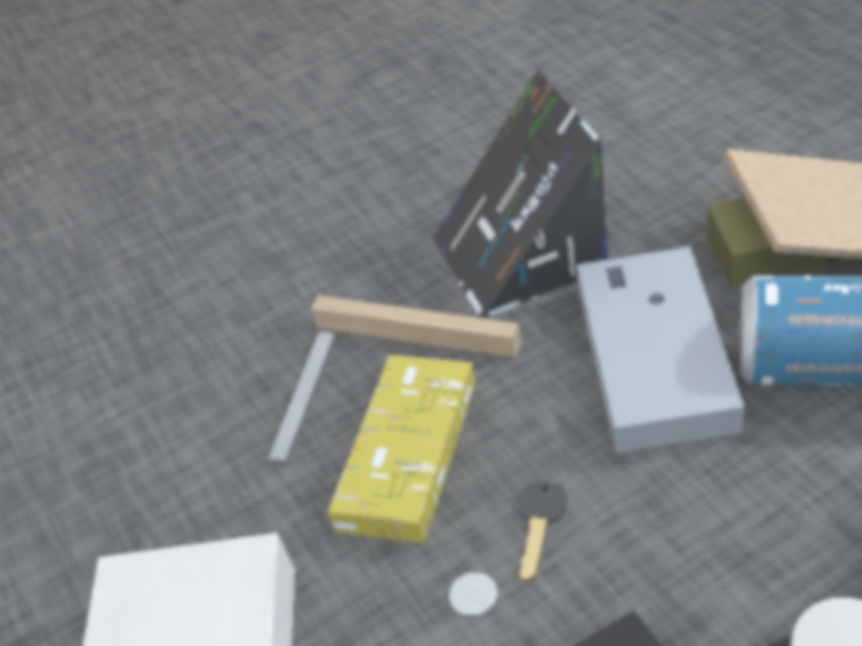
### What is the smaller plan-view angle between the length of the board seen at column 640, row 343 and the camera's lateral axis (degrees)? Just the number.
86

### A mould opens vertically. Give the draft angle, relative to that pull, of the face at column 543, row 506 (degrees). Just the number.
88

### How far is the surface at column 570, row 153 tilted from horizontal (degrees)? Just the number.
48

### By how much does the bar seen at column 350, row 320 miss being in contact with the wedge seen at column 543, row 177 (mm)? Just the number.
14

